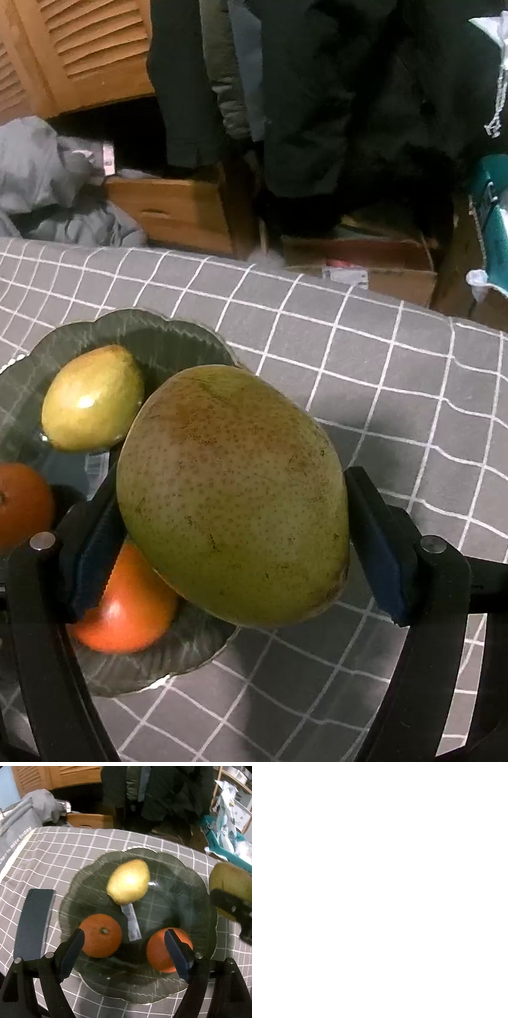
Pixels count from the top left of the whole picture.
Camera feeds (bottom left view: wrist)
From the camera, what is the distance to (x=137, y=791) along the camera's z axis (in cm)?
35.9

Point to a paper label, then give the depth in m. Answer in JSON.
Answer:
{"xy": [131, 922], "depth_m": 0.203}

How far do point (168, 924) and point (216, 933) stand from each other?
8.6 centimetres

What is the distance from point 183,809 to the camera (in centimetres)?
41.3

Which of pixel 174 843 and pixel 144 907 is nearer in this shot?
pixel 144 907

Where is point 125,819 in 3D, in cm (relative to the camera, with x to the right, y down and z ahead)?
(-0.4, -45.6, 67.6)

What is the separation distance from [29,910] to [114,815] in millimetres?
619

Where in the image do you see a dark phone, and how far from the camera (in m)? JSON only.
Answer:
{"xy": [34, 922], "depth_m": 0.178}

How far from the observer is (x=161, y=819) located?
42.5 cm

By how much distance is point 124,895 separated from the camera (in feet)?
0.584

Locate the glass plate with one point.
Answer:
[201,890]

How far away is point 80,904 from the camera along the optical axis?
0.193 m

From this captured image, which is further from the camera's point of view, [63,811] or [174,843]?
[63,811]

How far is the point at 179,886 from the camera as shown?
212 mm

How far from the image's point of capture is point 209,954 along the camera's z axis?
12.9cm

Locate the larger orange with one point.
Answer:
(164, 950)

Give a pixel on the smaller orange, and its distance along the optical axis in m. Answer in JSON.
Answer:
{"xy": [100, 935], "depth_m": 0.140}

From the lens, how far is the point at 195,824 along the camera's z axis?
0.454m

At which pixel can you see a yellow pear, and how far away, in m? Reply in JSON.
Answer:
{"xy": [128, 881], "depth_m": 0.175}

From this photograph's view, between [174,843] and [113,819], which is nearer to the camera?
[174,843]

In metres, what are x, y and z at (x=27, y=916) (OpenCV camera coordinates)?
(-0.194, 0.047, 0.181)

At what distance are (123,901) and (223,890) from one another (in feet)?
0.446

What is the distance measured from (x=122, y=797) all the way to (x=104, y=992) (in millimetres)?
585
